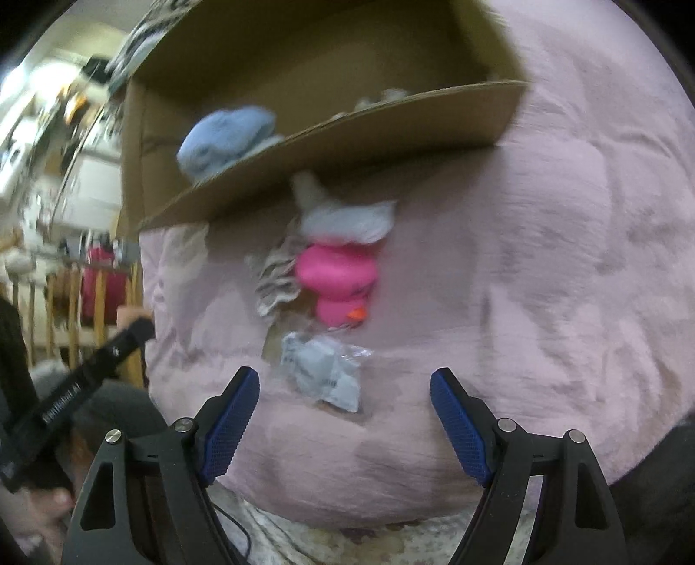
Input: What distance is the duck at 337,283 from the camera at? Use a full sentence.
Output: Seen from the camera, the duck at 337,283 lies at a depth of 0.132 m.
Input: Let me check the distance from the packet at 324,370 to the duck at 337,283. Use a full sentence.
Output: The segment joining the packet at 324,370 and the duck at 337,283 has a length of 0.048 m.
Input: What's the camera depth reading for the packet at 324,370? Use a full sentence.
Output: From the look of it, the packet at 324,370 is 0.141 m from the camera.
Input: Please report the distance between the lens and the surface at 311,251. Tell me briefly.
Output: The scene depth at the surface at 311,251 is 0.144 m.
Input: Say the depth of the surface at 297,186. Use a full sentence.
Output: Seen from the camera, the surface at 297,186 lies at a depth of 0.156 m.
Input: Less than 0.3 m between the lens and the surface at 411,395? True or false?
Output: True.
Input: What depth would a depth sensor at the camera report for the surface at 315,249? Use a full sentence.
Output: The distance from the camera to the surface at 315,249 is 0.143 m.
